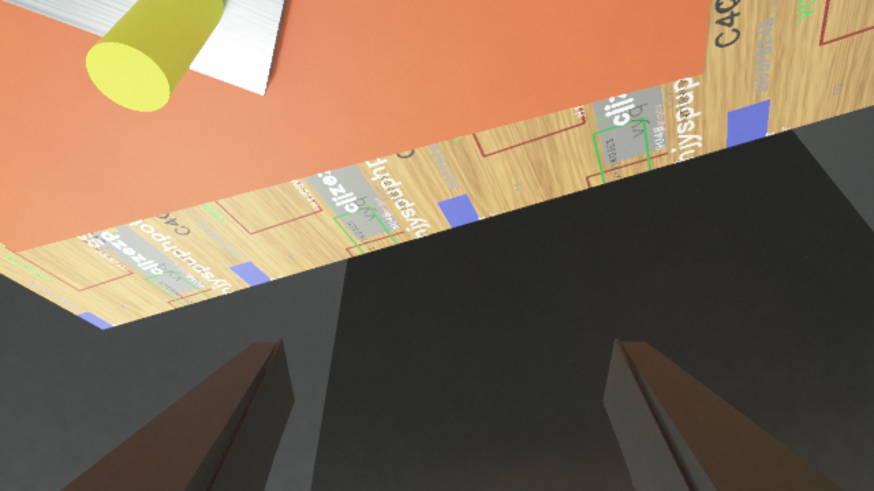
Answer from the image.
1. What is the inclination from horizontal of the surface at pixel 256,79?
0 degrees
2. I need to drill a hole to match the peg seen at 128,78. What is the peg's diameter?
2.3 centimetres
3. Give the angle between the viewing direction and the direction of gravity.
49 degrees
